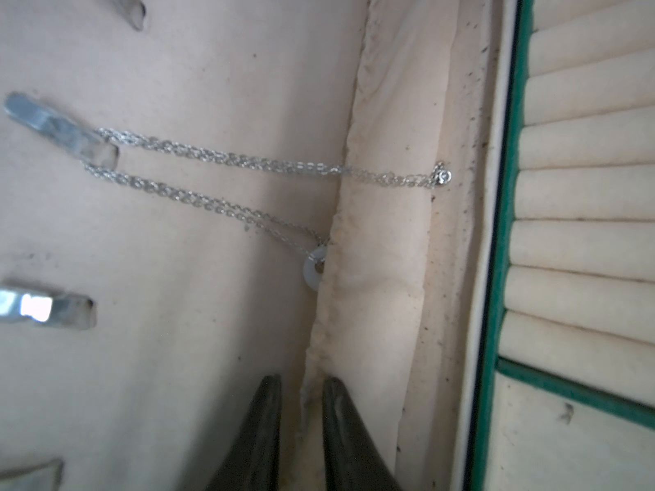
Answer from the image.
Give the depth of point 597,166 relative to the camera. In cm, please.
10.0 cm
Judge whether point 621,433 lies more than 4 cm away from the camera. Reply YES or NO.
YES
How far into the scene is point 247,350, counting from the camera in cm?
10.7 cm
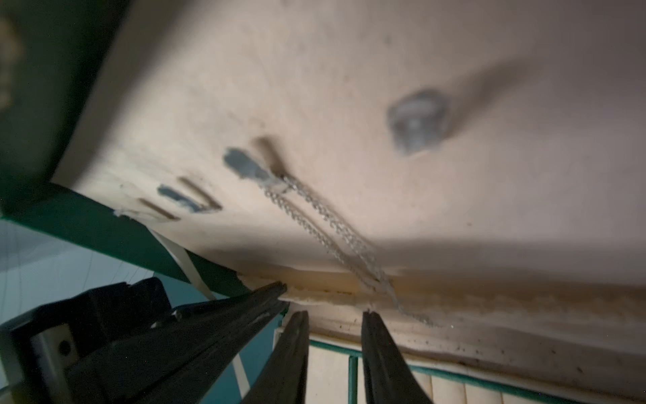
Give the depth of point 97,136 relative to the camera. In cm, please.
6.1 cm
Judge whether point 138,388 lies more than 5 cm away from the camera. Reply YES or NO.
YES
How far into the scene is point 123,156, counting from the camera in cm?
6.6 cm
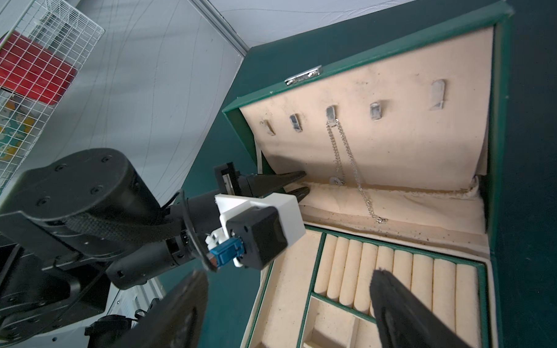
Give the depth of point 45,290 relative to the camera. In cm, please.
18.4 cm
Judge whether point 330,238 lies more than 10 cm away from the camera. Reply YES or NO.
YES
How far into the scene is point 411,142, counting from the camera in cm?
16.7 cm
